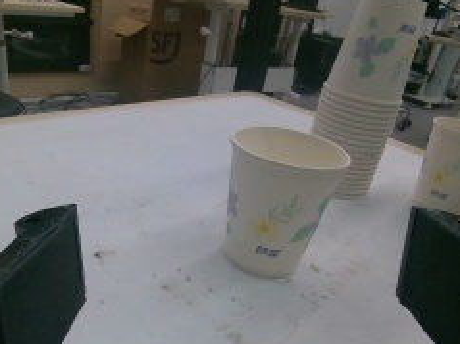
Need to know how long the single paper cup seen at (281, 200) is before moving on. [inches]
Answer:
3.9 inches.
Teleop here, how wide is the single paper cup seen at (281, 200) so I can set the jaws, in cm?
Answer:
6.0 centimetres.
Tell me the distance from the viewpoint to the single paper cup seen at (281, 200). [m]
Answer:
0.237 metres.
